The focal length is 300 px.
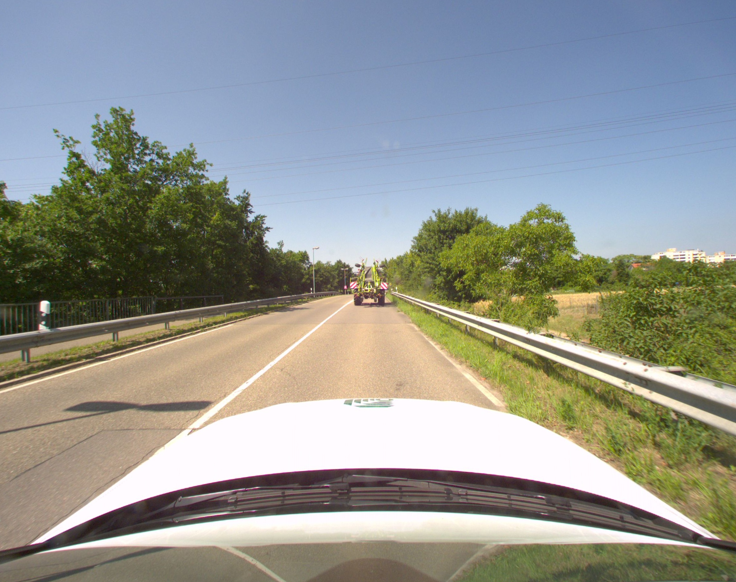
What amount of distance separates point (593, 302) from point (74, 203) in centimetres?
1789

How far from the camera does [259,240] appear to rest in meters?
31.0

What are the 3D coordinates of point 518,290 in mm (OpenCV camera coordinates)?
(7178, -57, 14695)

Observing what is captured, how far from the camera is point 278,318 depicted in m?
14.7

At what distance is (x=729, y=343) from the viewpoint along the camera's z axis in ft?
13.7

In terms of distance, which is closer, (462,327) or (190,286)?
(462,327)

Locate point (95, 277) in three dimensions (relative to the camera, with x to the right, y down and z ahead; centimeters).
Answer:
(-1233, -62, 1360)

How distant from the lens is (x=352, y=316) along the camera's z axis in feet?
50.0

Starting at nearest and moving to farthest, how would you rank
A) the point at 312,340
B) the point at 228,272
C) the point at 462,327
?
the point at 312,340 < the point at 462,327 < the point at 228,272

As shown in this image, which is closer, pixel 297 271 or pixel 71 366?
pixel 71 366

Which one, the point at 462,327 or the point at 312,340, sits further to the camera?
the point at 462,327

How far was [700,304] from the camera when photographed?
4.90 m

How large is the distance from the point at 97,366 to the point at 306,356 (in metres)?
3.96

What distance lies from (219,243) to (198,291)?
3.86 metres

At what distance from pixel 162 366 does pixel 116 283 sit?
1197 centimetres

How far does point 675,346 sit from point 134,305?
20.9m

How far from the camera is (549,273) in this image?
1346cm

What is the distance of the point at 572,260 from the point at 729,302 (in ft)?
28.9

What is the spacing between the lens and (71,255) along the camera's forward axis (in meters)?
11.4

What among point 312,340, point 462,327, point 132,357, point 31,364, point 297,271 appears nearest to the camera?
point 31,364

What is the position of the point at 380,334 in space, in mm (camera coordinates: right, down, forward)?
(377, 1325, 9614)

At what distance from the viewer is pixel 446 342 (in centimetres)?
747

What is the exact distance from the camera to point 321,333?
31.9 ft
